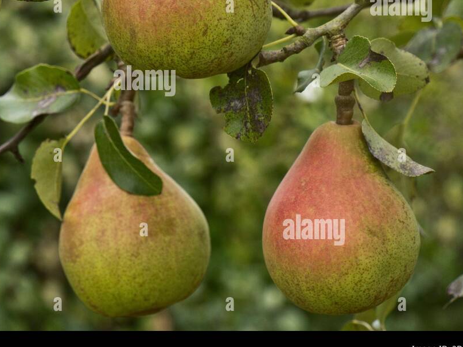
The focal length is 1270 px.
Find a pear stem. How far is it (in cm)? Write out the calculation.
Location: (127, 112)
Edge pixels: (127, 136), (128, 89)
Size in the image = √((128 - 127)² + (136 - 89)²) = 47 px
Physical size ≈ 2.7 cm
Distance = focal length × physical size / size in the image = 1270 × 2.7 / 47 = 73.0 cm
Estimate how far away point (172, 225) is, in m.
0.685
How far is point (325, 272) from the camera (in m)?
0.601
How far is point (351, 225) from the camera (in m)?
0.602
